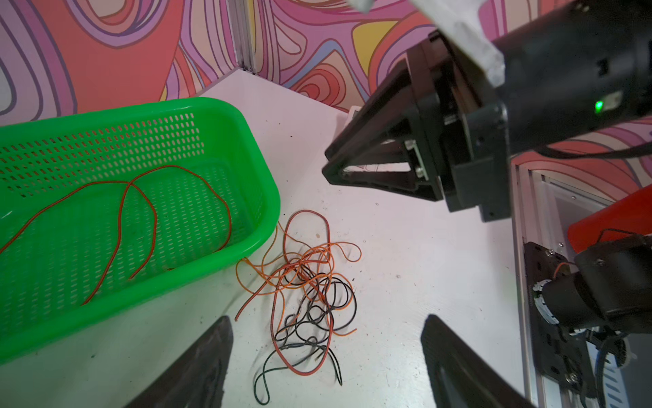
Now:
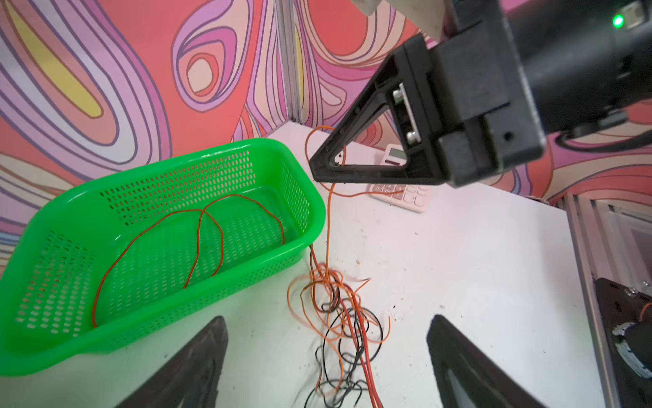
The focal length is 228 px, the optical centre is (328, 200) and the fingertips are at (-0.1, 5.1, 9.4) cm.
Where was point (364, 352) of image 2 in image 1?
[325, 325]
